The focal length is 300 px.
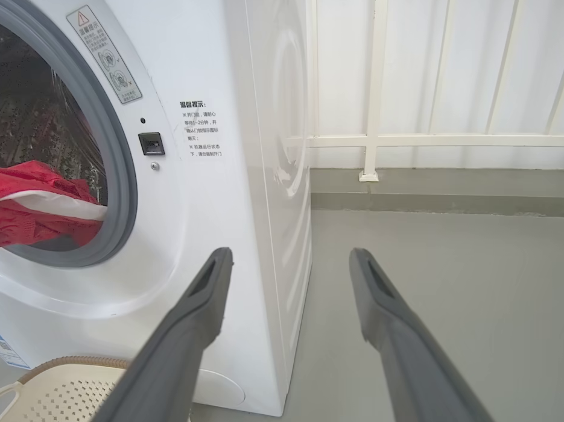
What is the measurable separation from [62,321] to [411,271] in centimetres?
78.6

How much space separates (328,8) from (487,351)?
1.148 m

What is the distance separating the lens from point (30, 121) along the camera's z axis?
23.79 inches

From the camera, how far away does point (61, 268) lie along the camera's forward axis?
0.411m

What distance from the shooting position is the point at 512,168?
1210mm

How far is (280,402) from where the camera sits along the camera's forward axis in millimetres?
441

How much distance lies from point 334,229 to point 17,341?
0.869 metres

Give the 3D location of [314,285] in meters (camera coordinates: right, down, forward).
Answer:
(0.084, 0.197, 0.772)

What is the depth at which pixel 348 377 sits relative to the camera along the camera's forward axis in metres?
0.537

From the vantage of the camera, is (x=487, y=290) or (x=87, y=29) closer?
(x=87, y=29)

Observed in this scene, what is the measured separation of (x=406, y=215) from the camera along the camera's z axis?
108.5cm

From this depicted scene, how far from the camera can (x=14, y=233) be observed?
0.301 metres

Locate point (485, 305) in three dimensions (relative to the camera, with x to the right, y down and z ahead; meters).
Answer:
(0.479, 0.222, 0.672)

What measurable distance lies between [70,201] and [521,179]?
1394mm

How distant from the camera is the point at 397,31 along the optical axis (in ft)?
3.532

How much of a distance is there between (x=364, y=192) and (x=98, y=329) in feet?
3.032

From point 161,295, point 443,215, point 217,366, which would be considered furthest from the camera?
point 443,215

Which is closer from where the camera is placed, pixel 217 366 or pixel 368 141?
pixel 217 366

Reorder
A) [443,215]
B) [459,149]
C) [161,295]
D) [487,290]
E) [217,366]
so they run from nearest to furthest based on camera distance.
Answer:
[161,295] < [217,366] < [487,290] < [443,215] < [459,149]

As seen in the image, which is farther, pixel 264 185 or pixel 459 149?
pixel 459 149

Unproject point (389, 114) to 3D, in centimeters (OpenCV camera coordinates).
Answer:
(42.3, -38.0, 118.9)

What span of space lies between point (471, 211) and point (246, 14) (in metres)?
1.071

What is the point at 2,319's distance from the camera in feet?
1.565
